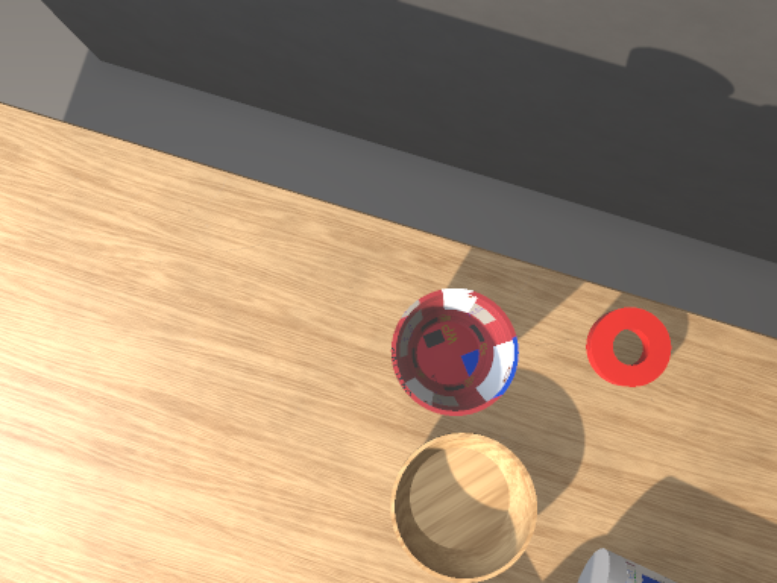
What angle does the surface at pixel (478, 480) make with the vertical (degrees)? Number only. 90
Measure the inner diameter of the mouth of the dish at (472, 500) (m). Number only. 0.113
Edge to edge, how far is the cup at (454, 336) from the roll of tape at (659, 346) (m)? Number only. 0.085
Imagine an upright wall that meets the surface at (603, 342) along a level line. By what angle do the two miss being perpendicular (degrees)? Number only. 0
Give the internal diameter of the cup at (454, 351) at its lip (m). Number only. 0.092
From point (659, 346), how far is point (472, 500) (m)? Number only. 0.209
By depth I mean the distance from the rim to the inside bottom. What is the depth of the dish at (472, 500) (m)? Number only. 0.043
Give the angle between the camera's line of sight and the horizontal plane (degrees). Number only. 84
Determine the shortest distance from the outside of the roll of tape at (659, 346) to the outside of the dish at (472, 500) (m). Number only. 0.105
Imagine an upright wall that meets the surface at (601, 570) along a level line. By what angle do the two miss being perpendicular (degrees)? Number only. 89
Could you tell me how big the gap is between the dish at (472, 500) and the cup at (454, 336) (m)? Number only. 0.024
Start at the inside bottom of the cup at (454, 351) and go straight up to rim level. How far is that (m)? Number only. 0.083
